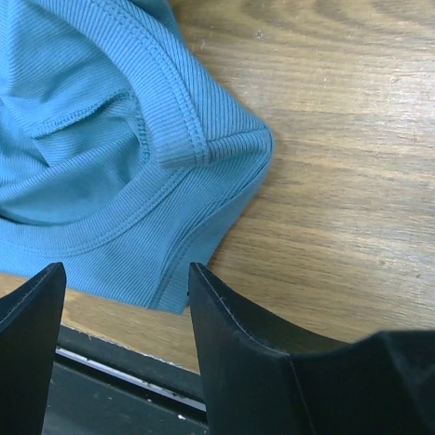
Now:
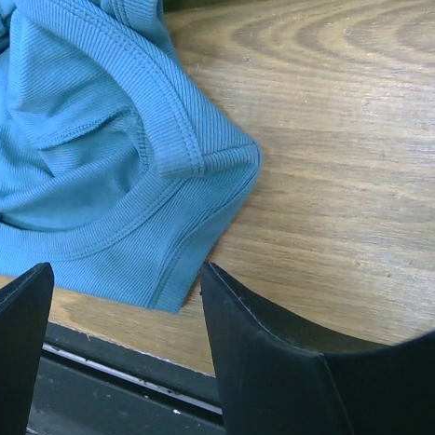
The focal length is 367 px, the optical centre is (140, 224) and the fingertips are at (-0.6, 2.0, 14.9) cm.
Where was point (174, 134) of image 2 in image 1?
[175, 118]
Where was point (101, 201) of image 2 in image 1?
[100, 193]
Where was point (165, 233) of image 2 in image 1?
[168, 228]
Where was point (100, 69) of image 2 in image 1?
[95, 48]
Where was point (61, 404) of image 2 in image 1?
[61, 405]
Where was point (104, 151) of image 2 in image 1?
[102, 139]
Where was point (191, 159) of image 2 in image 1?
[194, 146]
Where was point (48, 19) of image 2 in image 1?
out of view
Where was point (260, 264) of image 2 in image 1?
[272, 261]
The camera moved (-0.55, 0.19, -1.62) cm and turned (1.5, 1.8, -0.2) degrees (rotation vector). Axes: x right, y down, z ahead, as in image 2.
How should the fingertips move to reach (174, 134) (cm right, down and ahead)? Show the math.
Match in image 1: (175, 118)
Lens distortion: small
With the camera's turn undone = (175, 118) rotated by (-1.5, -1.8, 0.2) degrees = (164, 129)
Shift in x = 164 − 174 = -10 px
Pixels from centre = 164 − 140 = 24 px
Depth = (focal length × move right − pixels from centre × move ahead) ÷ shift = (367 × (-0.55) − 24 × (-1.62)) ÷ (-10) = (-201.85 − (-38.88)) ÷ (-10) = -162.97 ÷ (-10) = 16.3 cm
Right of the camera = (x − centre x) × depth ÷ focal length = (174 − 140) × 16.3 ÷ 367 = 1.5 cm
Down from the camera = (y − centre y) × depth ÷ focal length = (134 − 224) × 16.3 ÷ 367 = -4.0 cm
From the fingertips = (right, down, depth) − fingertips = (1.5, -4.0, 16.3) − (-0.6, 2.0, 14.9) = (2.1, -6.0, 1.4) cm
Would the fingertips close on that exact spot? no
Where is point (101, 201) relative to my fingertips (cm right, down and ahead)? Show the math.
Match in image 1: (100, 193)
Lens distortion: small
With the camera's turn undone = (100, 193) rotated by (-1.5, -1.8, 0.2) degrees = (88, 202)
Shift in x = 88 − 101 = -13 px
Pixels from centre = 88 − 140 = -52 px
Depth = (focal length × move right − pixels from centre × move ahead) ÷ shift = (367 × (-0.55) − (-52) × (-1.62)) ÷ (-13) = (-201.85 − 84.24) ÷ (-13) = -286.09 ÷ (-13) = 22.0 cm
Right of the camera = (x − centre x) × depth ÷ focal length = (101 − 140) × 22.0 ÷ 367 = -2.3 cm
Down from the camera = (y − centre y) × depth ÷ focal length = (201 − 224) × 22.0 ÷ 367 = -1.4 cm
From the fingertips = (right, down, depth) − fingertips = (-2.3, -1.4, 22.0) − (-0.6, 2.0, 14.9) = (-1.7, -3.4, 7.1) cm
Would the fingertips close on that exact spot? no
